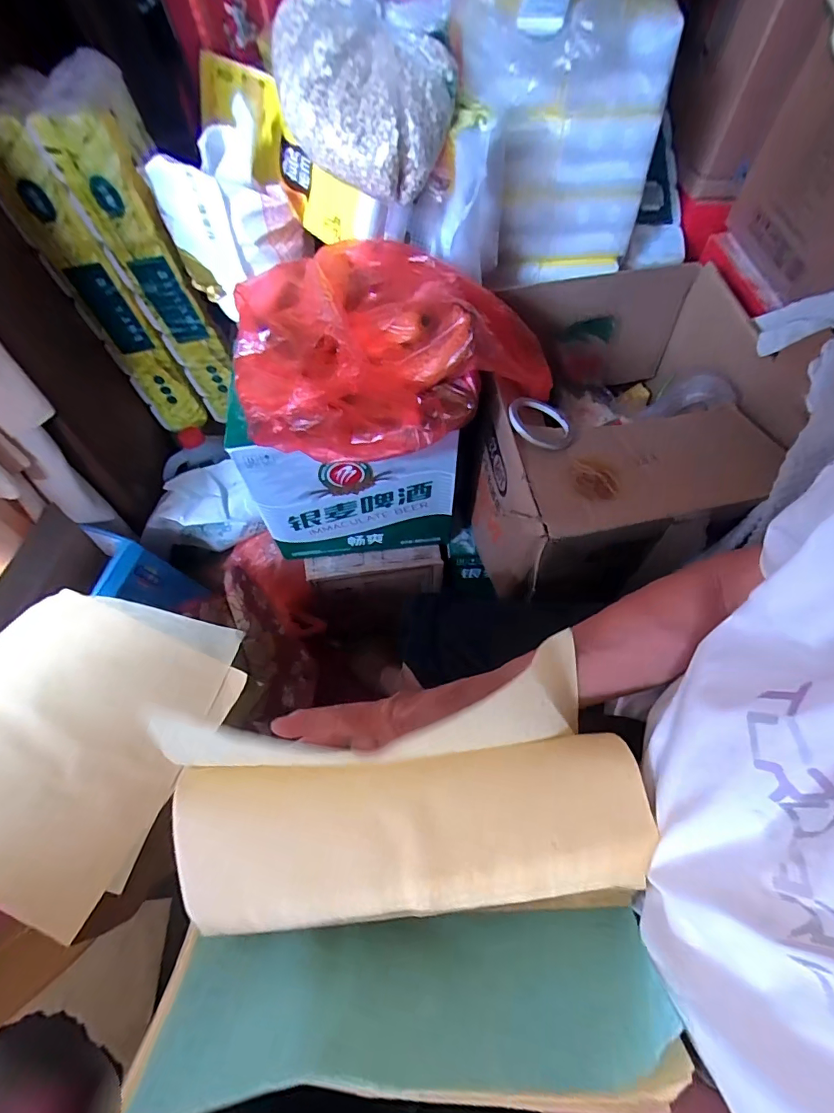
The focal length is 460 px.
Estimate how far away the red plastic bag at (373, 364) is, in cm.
55.5
